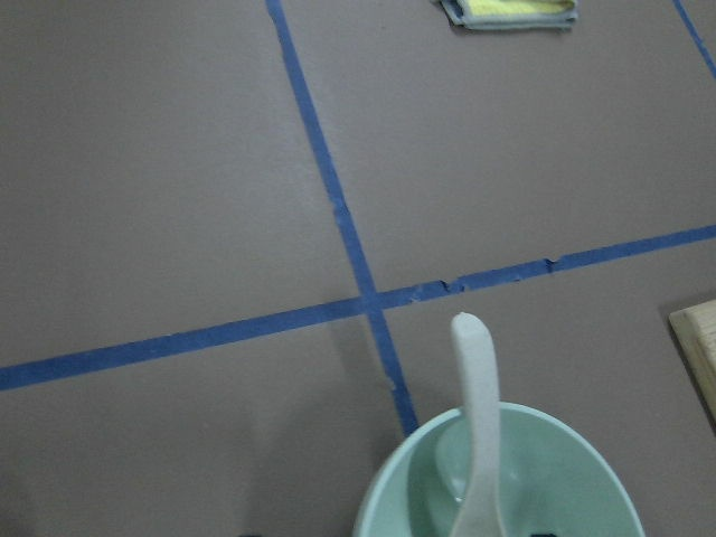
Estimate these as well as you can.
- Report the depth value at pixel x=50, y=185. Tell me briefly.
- Roughly 252 mm.
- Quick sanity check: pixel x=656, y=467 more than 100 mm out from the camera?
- Yep
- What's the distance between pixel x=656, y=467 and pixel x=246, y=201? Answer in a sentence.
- I'd say 281 mm.
